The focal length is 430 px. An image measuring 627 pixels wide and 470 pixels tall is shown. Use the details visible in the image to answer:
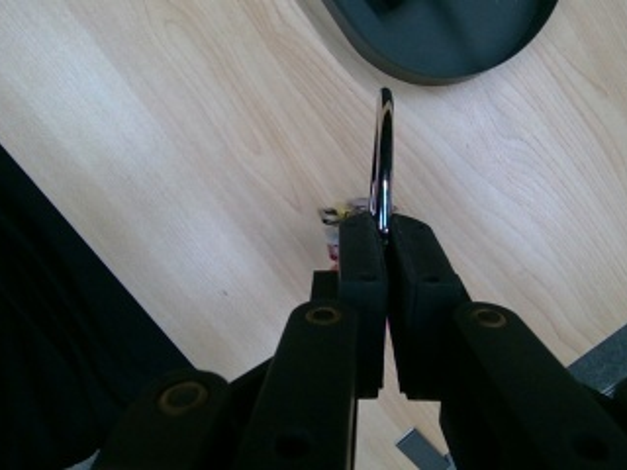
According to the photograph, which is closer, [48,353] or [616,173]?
[616,173]

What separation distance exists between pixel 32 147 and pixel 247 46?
16.1 cm

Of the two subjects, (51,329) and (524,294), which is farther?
(51,329)

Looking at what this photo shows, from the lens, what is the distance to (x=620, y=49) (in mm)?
289

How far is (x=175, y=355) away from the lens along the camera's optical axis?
1.176ft

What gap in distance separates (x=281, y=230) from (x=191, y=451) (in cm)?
26.1

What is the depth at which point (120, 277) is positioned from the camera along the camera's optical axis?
1.030 ft

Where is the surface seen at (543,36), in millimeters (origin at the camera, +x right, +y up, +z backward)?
(163, 141, -288)

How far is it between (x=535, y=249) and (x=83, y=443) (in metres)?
0.404

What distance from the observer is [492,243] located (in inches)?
12.23

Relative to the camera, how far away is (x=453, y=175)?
303mm

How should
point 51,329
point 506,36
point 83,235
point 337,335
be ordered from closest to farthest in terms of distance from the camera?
point 337,335
point 506,36
point 83,235
point 51,329

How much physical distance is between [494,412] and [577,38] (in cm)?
32.9

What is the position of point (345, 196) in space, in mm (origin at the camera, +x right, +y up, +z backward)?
(24, 27, -305)

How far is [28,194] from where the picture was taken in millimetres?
332

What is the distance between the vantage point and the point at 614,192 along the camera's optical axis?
305 mm

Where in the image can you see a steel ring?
(381, 155)

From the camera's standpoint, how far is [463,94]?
294 mm
